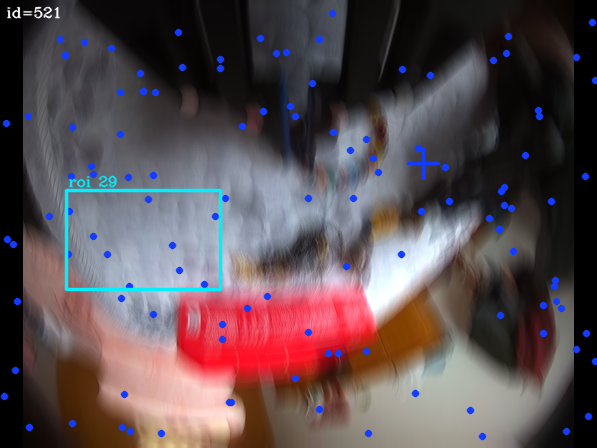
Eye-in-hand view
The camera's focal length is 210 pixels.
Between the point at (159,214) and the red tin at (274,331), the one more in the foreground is the point at (159,214).
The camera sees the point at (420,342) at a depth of 111 cm.
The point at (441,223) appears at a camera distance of 22 cm.
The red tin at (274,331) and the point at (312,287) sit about 7 cm from each other.
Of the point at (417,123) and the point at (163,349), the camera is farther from the point at (163,349).
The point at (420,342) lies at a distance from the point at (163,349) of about 153 cm.
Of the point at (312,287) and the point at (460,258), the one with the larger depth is the point at (460,258).
